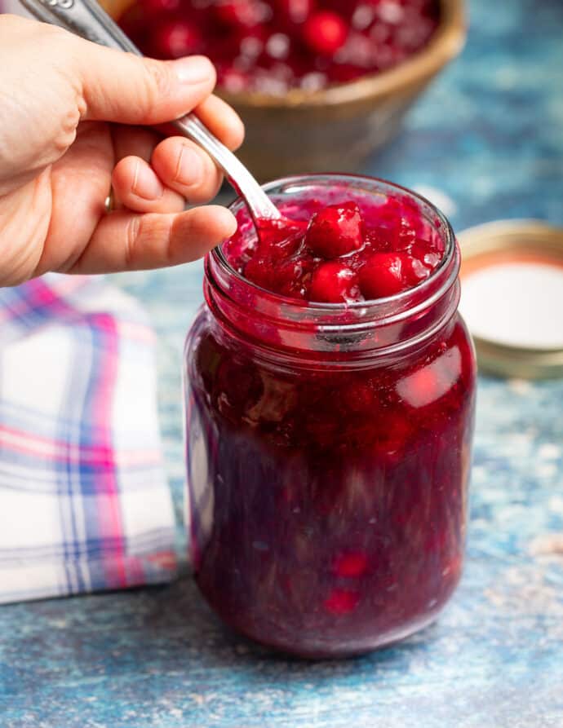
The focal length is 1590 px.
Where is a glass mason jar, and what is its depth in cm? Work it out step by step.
Position in the image: (327, 448)
Edges: (321, 654), (340, 178)
Apparent size = sqrt((340 - 321)^2 + (654 - 178)^2) = 476 px
Real size: about 14.1 cm
Distance from the camera = focal length * real size / apparent size = 1590 * 14.1 / 476 = 47.1 cm
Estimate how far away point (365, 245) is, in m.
0.466
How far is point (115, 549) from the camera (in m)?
0.542
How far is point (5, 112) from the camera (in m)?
0.458
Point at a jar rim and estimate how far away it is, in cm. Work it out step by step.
Position in the image: (346, 304)
Edges: (214, 248), (454, 255)
Apparent size = sqrt((454 - 214)^2 + (255 - 248)^2) = 240 px
Real size: about 6.8 cm
Distance from the camera = focal length * real size / apparent size = 1590 * 6.8 / 240 = 45.0 cm
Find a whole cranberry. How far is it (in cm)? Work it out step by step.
Position in the image: (335, 231)
Edges: (311, 249), (360, 212)
Apparent size = sqrt((360 - 311)^2 + (249 - 212)^2) = 61 px
Real size: about 1.8 cm
Distance from the camera = focal length * real size / apparent size = 1590 * 1.8 / 61 = 46.9 cm
